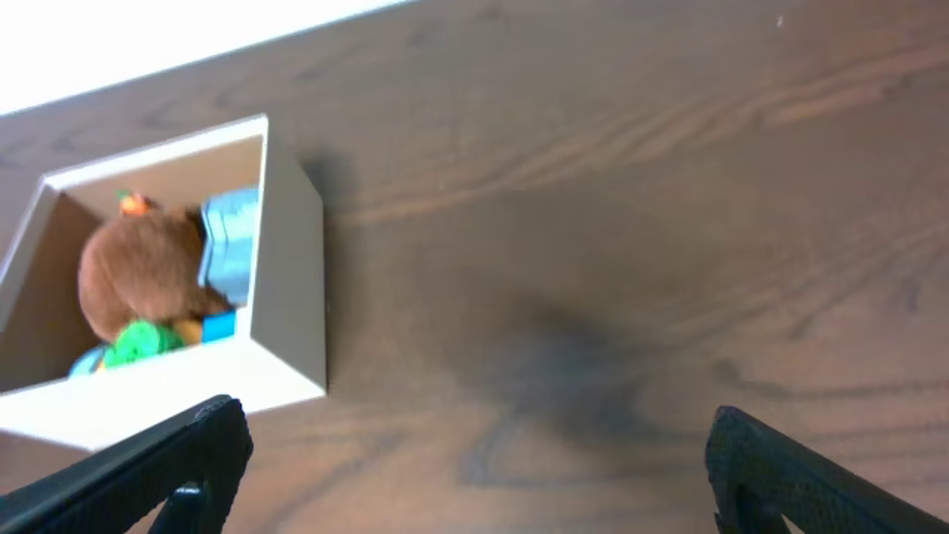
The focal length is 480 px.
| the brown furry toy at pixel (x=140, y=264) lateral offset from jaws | Left: 0.229 meters. |
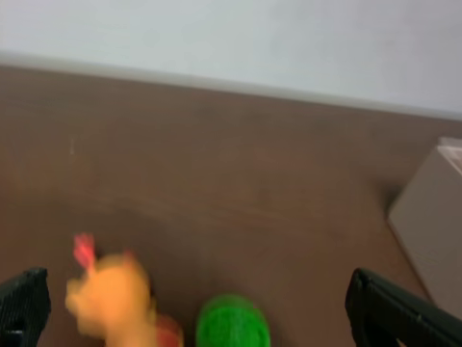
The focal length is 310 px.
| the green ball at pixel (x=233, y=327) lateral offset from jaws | Right: 0.028 meters. |
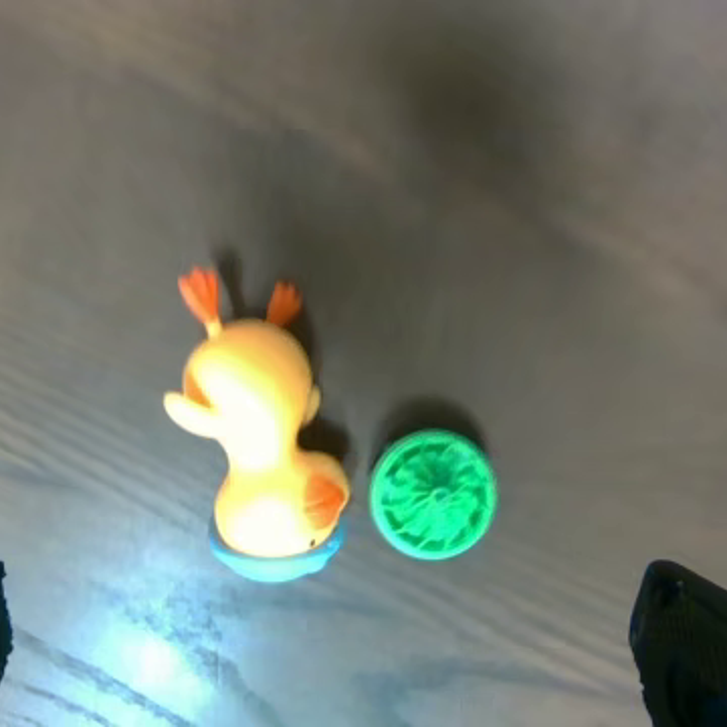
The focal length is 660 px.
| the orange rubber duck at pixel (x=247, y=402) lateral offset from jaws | Left: 0.024 meters. |
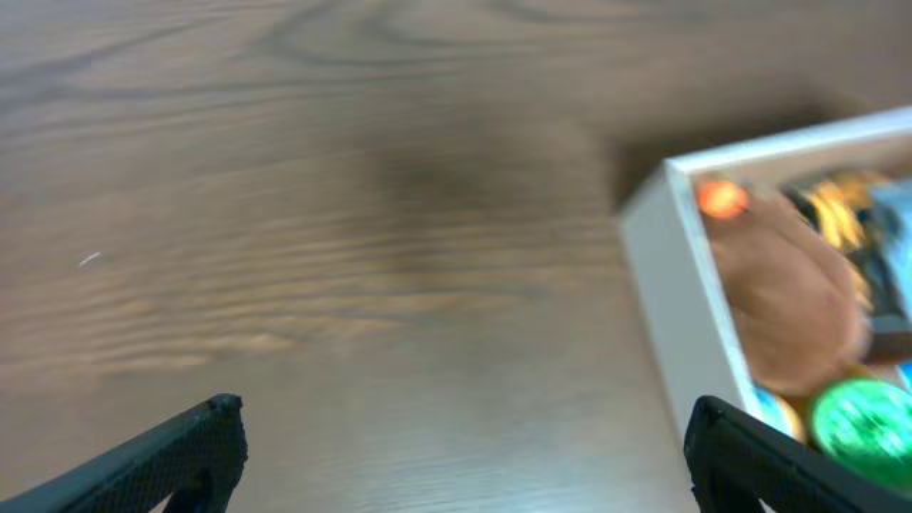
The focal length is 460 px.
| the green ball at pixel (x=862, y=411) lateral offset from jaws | Right: 0.213 meters. |
